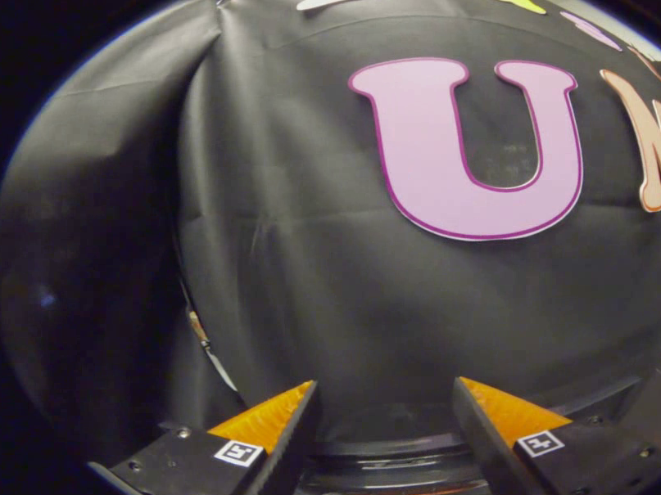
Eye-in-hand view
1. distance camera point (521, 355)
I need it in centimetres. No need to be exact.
29 cm
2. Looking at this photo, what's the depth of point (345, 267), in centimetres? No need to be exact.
35 cm
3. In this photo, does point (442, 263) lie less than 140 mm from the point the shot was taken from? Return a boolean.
False
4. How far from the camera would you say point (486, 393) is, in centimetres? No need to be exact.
10 cm
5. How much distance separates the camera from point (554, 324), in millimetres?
277 mm
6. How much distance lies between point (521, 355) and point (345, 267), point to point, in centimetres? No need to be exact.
30 cm
